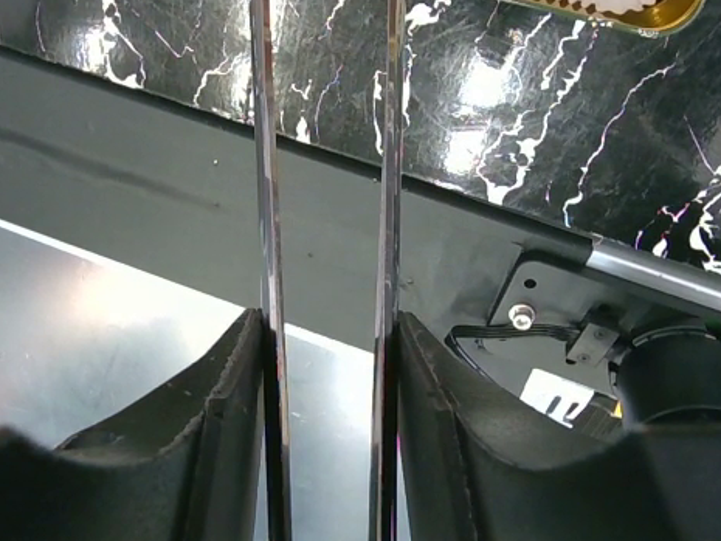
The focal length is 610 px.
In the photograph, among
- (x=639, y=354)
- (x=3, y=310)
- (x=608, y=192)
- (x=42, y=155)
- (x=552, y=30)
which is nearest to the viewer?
(x=552, y=30)

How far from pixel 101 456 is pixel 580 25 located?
25.9 centimetres

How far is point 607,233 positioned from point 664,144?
52mm

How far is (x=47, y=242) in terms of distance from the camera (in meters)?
0.408

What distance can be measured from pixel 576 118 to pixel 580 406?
18.3 centimetres

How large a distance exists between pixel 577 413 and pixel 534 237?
128 millimetres

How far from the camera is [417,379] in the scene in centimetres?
10.2

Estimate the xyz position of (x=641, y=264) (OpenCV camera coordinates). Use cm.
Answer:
(14.2, -0.3, 31.2)

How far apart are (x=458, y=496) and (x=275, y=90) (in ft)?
0.884

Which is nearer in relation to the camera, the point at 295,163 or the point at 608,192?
the point at 608,192

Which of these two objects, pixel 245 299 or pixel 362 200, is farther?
pixel 245 299

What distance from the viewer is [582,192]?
299 mm

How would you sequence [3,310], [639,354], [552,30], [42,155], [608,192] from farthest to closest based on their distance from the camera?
[3,310] > [42,155] > [639,354] > [608,192] > [552,30]

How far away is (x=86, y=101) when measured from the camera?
1.105ft

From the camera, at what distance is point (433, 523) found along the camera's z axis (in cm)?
8.9

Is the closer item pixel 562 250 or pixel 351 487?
pixel 562 250

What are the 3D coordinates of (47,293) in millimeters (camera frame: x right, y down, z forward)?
(-231, 17, 438)

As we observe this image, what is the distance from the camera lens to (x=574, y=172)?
29.4 cm

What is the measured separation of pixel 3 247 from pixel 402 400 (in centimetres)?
40.1

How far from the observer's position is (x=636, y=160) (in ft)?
0.930

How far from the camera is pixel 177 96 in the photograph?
32.3 cm

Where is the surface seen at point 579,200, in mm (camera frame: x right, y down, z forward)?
(108, -35, 302)

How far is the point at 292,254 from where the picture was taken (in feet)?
1.187
